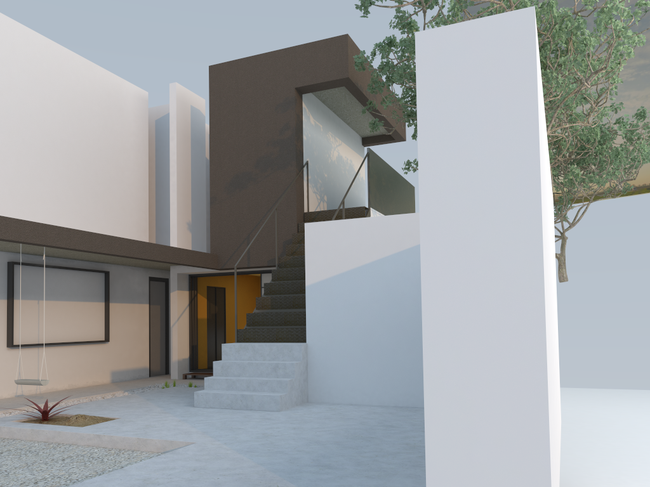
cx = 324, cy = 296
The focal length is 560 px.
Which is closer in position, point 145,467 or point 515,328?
point 515,328

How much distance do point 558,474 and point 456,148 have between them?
2.46 meters

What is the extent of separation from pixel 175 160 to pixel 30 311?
13.1 ft

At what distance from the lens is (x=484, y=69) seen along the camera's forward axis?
230 cm

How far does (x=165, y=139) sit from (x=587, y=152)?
9.92 m

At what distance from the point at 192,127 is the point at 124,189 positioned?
6.30ft

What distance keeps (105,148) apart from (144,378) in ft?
14.5

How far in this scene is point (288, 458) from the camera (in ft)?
13.5

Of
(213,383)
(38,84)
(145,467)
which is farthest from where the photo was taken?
(38,84)

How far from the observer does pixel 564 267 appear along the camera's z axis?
13863 millimetres

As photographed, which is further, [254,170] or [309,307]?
[254,170]

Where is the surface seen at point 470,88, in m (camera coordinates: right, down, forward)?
(0.60, -0.86, 2.32)

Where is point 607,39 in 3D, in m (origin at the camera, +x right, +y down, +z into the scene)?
(3.75, -3.42, 7.45)

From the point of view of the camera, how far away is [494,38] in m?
2.29

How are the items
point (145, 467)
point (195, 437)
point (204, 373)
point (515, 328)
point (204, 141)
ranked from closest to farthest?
point (515, 328), point (145, 467), point (195, 437), point (204, 373), point (204, 141)

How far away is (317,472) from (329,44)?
25.6ft

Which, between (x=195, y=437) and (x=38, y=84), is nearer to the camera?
(x=195, y=437)

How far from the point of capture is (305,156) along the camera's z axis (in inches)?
390

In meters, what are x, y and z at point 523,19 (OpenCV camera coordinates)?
(0.79, -1.11, 2.25)

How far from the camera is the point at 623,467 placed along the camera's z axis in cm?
650

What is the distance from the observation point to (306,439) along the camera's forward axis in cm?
476

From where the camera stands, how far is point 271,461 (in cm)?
404

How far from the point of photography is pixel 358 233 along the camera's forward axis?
6776mm
